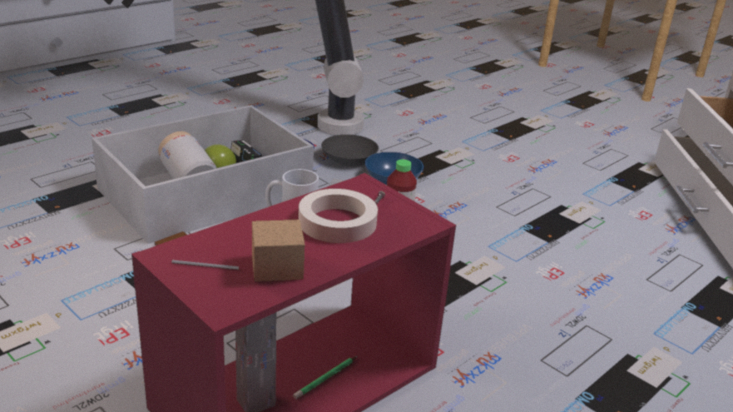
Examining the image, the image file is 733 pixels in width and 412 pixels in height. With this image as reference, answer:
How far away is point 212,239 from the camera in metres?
1.013

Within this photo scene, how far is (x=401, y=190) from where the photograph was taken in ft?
5.117

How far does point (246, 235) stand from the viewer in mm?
1026

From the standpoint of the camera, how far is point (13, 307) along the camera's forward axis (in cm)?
127.8

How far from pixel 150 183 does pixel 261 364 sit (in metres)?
0.757

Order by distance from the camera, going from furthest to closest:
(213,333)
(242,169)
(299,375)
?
(242,169)
(299,375)
(213,333)

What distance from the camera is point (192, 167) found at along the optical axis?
1575 mm

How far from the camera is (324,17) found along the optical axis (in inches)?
72.62

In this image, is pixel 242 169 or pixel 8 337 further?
pixel 242 169

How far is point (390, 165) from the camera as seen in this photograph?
1.809m

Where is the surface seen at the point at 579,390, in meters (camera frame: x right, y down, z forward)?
(0.331, 0.287, 1.192)

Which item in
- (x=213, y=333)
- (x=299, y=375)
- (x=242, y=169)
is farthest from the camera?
(x=242, y=169)

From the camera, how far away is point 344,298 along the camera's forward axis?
1.362m

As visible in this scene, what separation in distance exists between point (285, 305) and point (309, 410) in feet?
0.854

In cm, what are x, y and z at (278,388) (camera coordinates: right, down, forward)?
(-13.1, 27.0, 113.7)

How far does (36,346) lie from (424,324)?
0.608 m

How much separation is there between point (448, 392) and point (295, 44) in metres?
1.706

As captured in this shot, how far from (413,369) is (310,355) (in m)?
0.163

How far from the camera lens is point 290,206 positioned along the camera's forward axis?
1.105 metres

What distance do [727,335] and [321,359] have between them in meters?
0.715

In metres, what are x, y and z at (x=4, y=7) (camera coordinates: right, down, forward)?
(-1.004, -0.552, 2.124)

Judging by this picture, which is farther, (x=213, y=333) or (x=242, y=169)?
(x=242, y=169)
